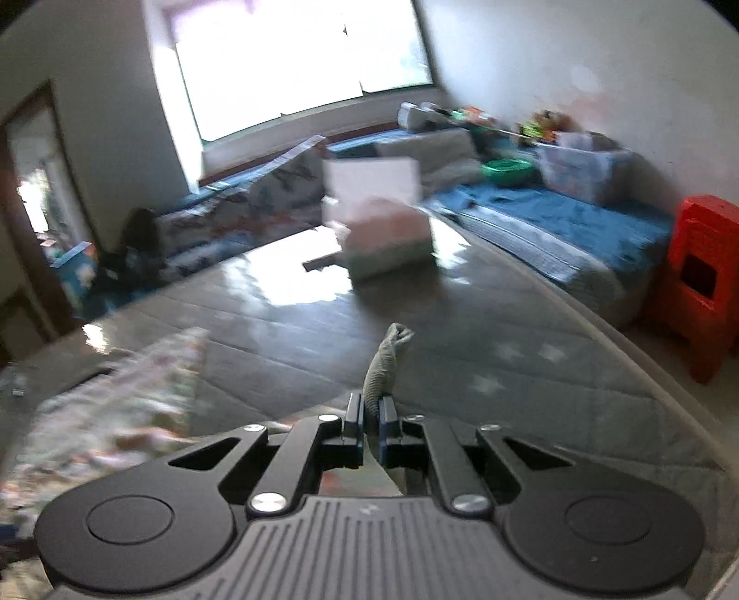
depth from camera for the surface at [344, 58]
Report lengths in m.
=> The camera sees the surface at [344, 58] at a depth of 2.284 m.
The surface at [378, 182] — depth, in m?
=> Along the camera's viewing axis, the surface at [378, 182] is 0.421 m out.
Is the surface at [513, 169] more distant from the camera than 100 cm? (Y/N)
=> Y.
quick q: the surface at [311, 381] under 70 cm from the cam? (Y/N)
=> Y.
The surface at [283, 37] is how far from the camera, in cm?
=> The surface at [283, 37] is at a depth of 205.7 cm.
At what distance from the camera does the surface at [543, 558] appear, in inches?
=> Looking through the camera, the surface at [543, 558] is about 1.5 in away.
